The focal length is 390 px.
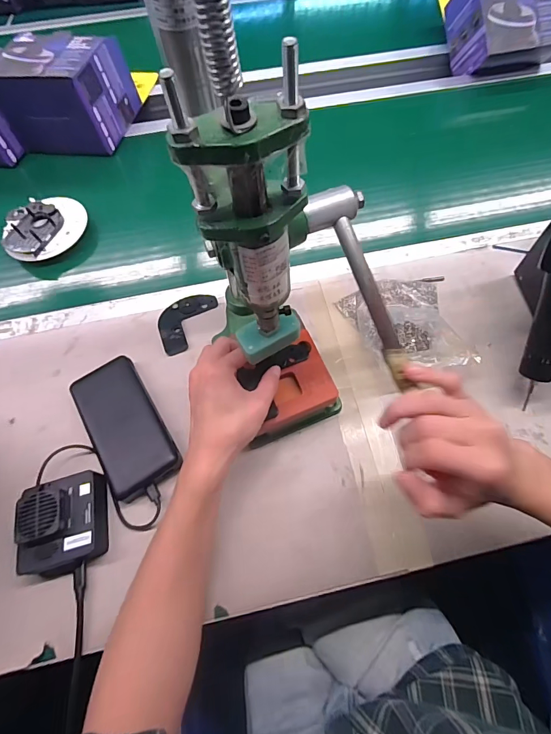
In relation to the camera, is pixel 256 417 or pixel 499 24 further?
pixel 499 24

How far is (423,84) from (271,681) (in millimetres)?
1150

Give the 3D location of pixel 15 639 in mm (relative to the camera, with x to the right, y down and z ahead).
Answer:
(-234, 240, 409)

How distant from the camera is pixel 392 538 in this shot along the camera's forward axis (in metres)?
0.418

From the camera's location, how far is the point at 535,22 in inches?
26.08

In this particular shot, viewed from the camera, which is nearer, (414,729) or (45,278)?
(414,729)

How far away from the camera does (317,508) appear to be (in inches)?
17.27

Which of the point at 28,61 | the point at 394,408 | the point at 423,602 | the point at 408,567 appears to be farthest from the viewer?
the point at 28,61

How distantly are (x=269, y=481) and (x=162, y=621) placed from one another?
0.499ft

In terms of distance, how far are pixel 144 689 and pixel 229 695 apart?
14.51 inches

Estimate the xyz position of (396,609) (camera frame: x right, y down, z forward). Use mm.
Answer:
(149, 282, 513)

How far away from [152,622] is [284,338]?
258mm

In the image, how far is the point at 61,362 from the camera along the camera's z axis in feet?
1.716

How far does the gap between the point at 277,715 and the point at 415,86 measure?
1.171 m

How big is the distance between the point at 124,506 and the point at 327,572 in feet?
0.721

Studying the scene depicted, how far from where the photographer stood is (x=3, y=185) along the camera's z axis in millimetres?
741

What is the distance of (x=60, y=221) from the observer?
0.592 m

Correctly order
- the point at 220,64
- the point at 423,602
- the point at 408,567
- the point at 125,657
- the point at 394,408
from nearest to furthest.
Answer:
the point at 220,64, the point at 394,408, the point at 125,657, the point at 408,567, the point at 423,602

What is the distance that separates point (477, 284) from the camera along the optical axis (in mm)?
523

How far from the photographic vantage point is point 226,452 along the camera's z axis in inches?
14.73

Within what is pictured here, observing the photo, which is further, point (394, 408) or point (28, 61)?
point (28, 61)

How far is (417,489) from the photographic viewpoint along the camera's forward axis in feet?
0.937

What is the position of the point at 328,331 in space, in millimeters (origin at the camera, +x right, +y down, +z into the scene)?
(73, -54, 514)
